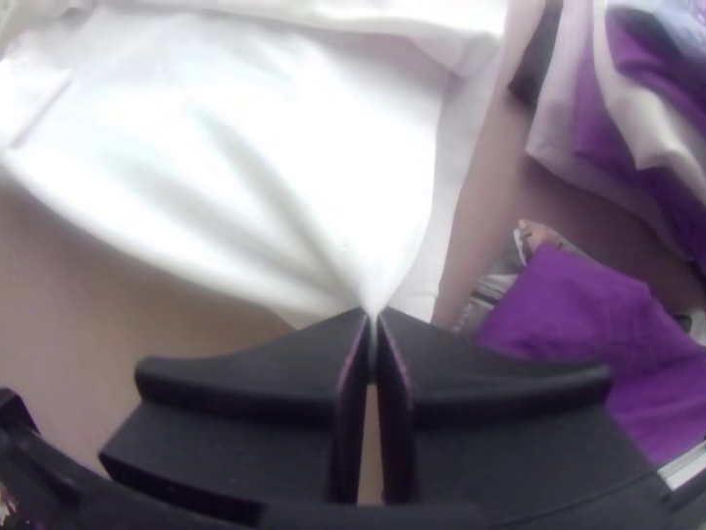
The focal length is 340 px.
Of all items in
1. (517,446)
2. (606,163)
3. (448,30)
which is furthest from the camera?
(448,30)

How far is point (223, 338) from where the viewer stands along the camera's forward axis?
0.725 ft

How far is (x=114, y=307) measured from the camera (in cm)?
22.7

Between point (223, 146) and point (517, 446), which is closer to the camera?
point (517, 446)

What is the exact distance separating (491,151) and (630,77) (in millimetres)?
109

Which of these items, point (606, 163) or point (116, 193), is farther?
point (116, 193)

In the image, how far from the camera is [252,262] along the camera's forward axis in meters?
0.190

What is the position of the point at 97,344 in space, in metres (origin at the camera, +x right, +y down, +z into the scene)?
(-0.228, 0.078, 0.232)

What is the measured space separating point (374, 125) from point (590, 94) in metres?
0.131

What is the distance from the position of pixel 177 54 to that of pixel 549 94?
0.879 feet

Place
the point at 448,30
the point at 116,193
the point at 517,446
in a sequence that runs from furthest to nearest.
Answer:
the point at 116,193, the point at 448,30, the point at 517,446

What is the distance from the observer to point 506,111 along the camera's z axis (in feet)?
0.643

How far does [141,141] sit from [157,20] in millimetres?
126

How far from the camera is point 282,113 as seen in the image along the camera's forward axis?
18.3cm

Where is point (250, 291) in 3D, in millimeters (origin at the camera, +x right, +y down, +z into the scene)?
(-62, 17, 197)

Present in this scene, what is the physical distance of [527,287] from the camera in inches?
5.95

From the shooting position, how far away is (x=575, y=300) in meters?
0.130

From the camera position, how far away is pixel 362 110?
0.597 feet

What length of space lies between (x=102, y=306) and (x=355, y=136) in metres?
0.248

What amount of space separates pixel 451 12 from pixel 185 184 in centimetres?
21.1

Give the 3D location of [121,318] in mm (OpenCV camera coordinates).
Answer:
(-190, 50, 227)

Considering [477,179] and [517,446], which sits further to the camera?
[477,179]

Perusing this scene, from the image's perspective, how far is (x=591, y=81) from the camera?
13.3 centimetres
